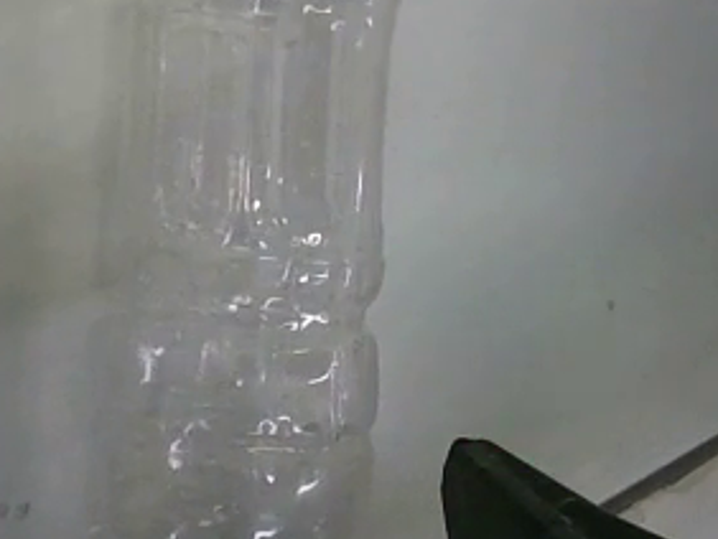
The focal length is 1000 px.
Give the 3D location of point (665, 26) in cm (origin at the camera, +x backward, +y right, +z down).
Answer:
(-34.8, 9.8, -7.8)

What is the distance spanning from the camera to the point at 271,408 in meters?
0.273

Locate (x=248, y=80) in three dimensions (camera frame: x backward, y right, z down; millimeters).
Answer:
(-266, -30, -50)

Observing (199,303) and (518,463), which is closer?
(518,463)

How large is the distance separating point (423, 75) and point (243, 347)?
95 mm

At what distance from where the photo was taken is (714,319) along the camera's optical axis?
1.198ft

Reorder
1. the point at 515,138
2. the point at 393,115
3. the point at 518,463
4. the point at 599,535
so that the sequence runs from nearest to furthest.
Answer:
the point at 599,535 → the point at 518,463 → the point at 393,115 → the point at 515,138

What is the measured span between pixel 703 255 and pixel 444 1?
133 mm

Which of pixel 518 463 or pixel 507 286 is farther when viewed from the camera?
pixel 507 286

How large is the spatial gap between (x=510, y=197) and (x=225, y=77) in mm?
100

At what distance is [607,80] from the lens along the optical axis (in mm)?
335

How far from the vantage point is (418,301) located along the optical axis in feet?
0.978

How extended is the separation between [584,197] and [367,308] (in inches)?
3.42

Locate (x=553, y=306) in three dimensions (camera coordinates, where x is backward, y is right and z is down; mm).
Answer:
(-326, 60, 12)

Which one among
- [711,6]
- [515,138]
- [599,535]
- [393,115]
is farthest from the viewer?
[711,6]

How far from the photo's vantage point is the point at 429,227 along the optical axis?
29.9cm

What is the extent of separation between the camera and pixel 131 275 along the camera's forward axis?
0.250 metres

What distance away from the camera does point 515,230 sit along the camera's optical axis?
31.7 cm

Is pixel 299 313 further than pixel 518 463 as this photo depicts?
Yes

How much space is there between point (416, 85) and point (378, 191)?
1.30 inches

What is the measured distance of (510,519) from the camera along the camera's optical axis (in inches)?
4.65

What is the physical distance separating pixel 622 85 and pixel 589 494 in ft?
0.435

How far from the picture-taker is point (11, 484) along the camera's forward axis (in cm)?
23.4
